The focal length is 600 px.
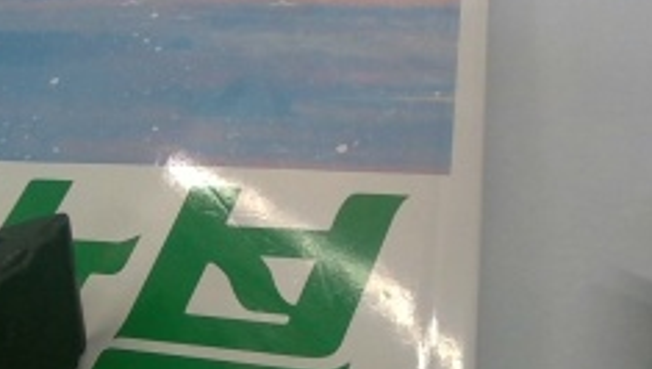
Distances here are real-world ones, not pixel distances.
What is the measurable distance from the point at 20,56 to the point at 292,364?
97mm

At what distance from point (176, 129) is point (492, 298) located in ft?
0.218

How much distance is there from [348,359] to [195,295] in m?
0.027

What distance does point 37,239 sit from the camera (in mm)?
77

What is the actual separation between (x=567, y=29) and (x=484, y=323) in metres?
0.071

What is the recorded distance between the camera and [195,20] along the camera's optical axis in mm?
131

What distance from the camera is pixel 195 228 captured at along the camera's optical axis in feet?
0.339

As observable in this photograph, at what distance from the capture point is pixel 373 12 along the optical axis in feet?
0.405

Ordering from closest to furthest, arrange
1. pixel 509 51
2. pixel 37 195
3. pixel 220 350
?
1. pixel 220 350
2. pixel 37 195
3. pixel 509 51

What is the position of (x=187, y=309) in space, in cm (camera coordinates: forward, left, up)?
(9.5, 2.2, -2.0)

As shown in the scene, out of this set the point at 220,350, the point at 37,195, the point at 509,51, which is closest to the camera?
the point at 220,350

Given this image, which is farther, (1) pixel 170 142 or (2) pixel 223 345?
(1) pixel 170 142

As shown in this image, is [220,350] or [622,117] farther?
[622,117]

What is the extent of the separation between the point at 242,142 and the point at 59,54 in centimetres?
5.3

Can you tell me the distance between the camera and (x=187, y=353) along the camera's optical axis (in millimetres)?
91

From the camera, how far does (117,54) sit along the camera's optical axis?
130mm

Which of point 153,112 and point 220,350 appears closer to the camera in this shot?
point 220,350

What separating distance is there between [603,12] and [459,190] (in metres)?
0.066

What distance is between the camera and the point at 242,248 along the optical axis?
0.327 feet

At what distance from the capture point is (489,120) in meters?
0.124

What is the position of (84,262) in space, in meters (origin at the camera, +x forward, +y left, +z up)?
(0.104, 0.042, -0.014)

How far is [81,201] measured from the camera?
0.111 meters

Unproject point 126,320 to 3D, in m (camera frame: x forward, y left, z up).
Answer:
(0.096, 0.032, -0.022)
